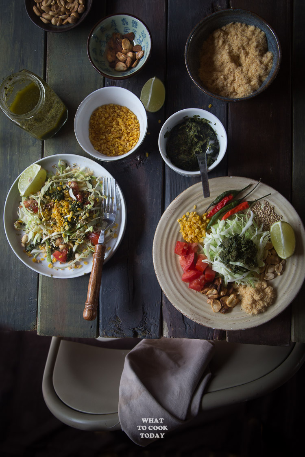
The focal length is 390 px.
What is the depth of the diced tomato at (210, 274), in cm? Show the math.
Endpoints: (209, 265), (209, 281)
Real size: about 2.4 cm
Size in the image = 281 - 265 = 16 px
Distance from the camera = focal length * real size / size in the image = 390 * 2.4 / 16 = 58.5 cm
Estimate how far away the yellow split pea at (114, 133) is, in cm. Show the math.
Endpoints: (113, 104), (113, 156)
Real size: about 8.2 cm
Size in the image = 156 - 104 = 52 px
Distance from the camera = focal length * real size / size in the image = 390 * 8.2 / 52 = 61.5 cm
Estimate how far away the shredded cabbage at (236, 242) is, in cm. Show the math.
Endpoints: (236, 213), (236, 282)
Real size: about 9.9 cm
Size in the image = 282 - 213 = 69 px
Distance from the camera = focal length * real size / size in the image = 390 * 9.9 / 69 = 56.0 cm
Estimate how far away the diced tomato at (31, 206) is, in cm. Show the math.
Endpoints: (33, 198), (33, 212)
Real size: about 2.1 cm
Size in the image = 212 - 198 = 14 px
Distance from the camera = focal length * real size / size in the image = 390 * 2.1 / 14 = 58.5 cm
